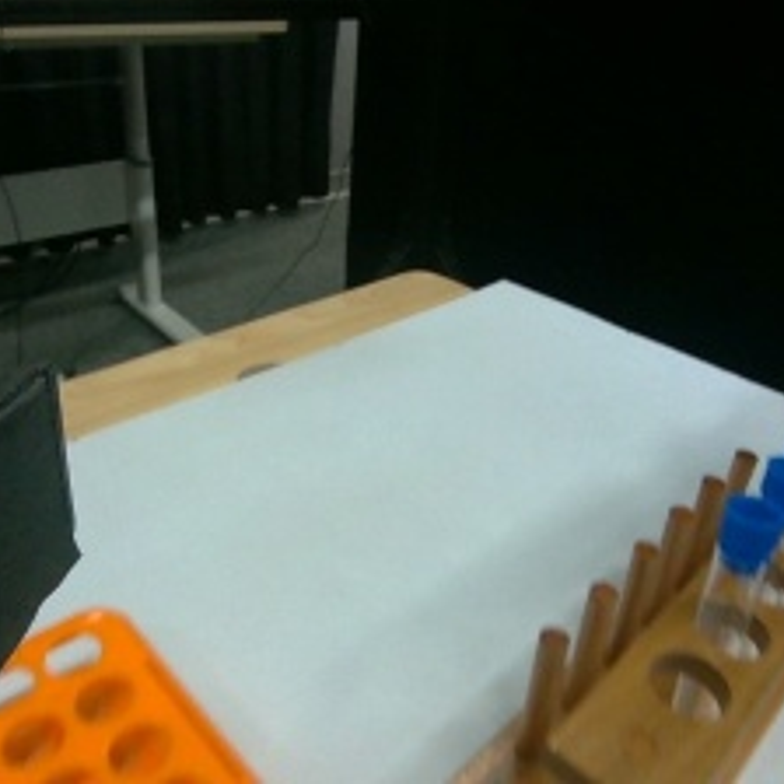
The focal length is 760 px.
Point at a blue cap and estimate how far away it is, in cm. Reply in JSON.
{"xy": [750, 530], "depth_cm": 21.3}
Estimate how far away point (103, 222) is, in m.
1.813
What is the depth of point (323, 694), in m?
0.300
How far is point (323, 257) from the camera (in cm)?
239.1
